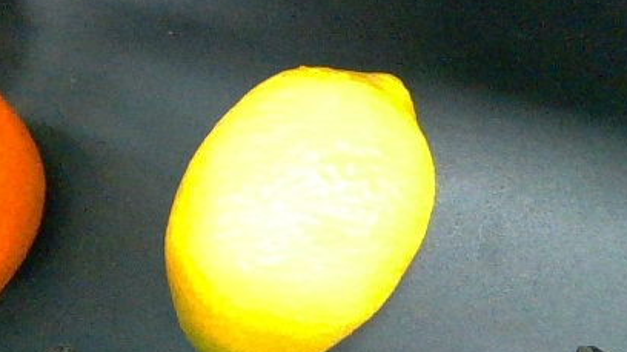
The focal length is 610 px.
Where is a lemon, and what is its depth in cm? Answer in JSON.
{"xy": [300, 217], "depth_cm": 13.4}
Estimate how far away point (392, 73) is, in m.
0.203
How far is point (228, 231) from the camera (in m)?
0.136
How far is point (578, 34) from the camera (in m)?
0.194
